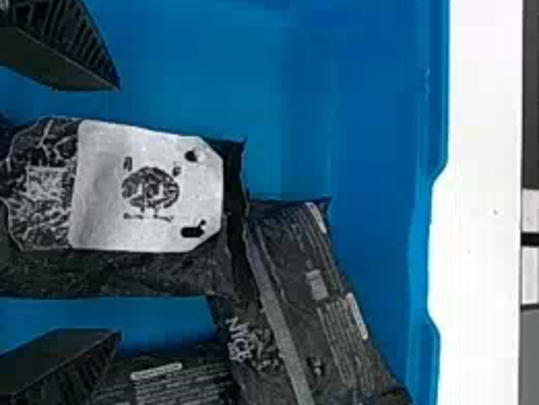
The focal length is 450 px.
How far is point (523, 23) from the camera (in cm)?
158.3
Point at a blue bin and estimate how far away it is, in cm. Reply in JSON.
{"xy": [283, 54], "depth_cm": 27.8}
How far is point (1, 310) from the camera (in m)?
0.201
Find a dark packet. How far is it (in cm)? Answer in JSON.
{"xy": [316, 381], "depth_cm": 21.5}
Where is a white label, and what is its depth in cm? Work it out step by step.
Position in the image: (149, 176)
Endpoints: (75, 184), (221, 199)
Size in pixels = √((221 − 75)² + (199 − 184)²) = 147 px
Real size ≈ 6.3 cm
Depth = focal length × real size ÷ size in pixels = 450 × 6.3 ÷ 147 = 19.3 cm
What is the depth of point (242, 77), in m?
0.267
